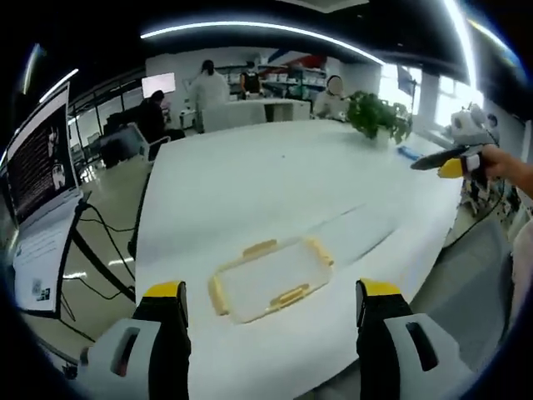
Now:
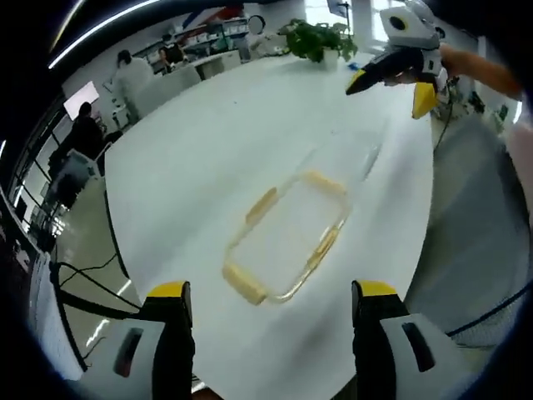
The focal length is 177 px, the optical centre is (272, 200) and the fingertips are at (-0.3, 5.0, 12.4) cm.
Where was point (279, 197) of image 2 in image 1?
[278, 248]
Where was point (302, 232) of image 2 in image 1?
[280, 281]
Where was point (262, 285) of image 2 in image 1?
[229, 304]
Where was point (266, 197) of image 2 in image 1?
[265, 245]
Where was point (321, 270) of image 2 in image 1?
[281, 314]
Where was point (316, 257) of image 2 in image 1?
[278, 303]
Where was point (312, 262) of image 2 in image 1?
[274, 305]
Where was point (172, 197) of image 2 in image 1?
[199, 212]
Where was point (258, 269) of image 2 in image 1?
[234, 292]
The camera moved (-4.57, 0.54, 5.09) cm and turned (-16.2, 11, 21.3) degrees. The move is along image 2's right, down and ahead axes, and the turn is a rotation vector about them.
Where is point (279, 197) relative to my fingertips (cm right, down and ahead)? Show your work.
Match in image 1: (278, 248)
Lens distortion: small
Corrected for the turn = (278, 248) rotated by (16.2, -11, -21.3) degrees = (252, 199)
Parallax in x = 252 − 279 = -27 px
Pixels from centre = 252 − 272 = -20 px
Depth = (focal length × move right − pixels from centre × move ahead) ÷ parallax = (177 × (-4.57) − (-20) × 5.09) ÷ (-27) = (-808.89 − (-101.8)) ÷ (-27) = -707.09 ÷ (-27) = 26.2 cm
Right of the camera = (x − centre x) × depth ÷ focal length = (279 − 272) × 26.2 ÷ 177 = 1.0 cm
Down from the camera = (y − centre y) × depth ÷ focal length = (197 − 200) × 26.2 ÷ 177 = -0.4 cm
From the fingertips = (right, down, depth) − fingertips = (1.0, -0.4, 26.2) − (-0.3, 5.0, 12.4) = (1.3, -5.4, 13.8) cm
Between the fingers? no
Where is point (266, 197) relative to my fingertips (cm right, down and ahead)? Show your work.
Match in image 1: (265, 245)
Lens distortion: small
Corrected for the turn = (265, 245) rotated by (16.2, -11, -21.3) degrees = (239, 201)
Parallax in x = 239 − 266 = -27 px
Pixels from centre = 239 − 272 = -33 px
Depth = (focal length × move right − pixels from centre × move ahead) ÷ parallax = (177 × (-4.57) − (-33) × 5.09) ÷ (-27) = (-808.89 − (-167.97)) ÷ (-27) = -640.92 ÷ (-27) = 23.7 cm
Right of the camera = (x − centre x) × depth ÷ focal length = (266 − 272) × 23.7 ÷ 177 = -0.8 cm
Down from the camera = (y − centre y) × depth ÷ focal length = (197 − 200) × 23.7 ÷ 177 = -0.4 cm
From the fingertips = (right, down, depth) − fingertips = (-0.8, -0.4, 23.7) − (-0.3, 5.0, 12.4) = (-0.5, -5.4, 11.3) cm
Between the fingers? no
